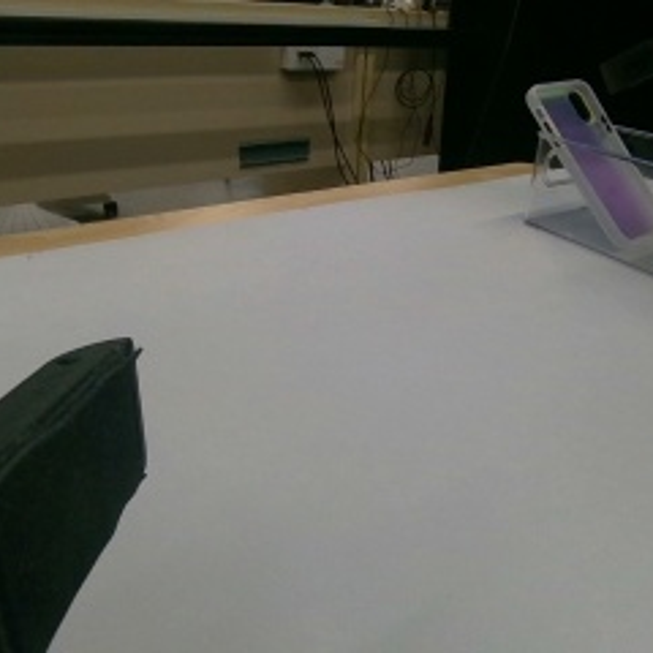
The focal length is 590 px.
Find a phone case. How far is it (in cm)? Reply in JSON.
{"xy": [575, 129], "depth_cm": 46.5}
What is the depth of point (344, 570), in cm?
18.7
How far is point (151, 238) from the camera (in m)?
0.417
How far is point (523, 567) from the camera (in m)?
0.191
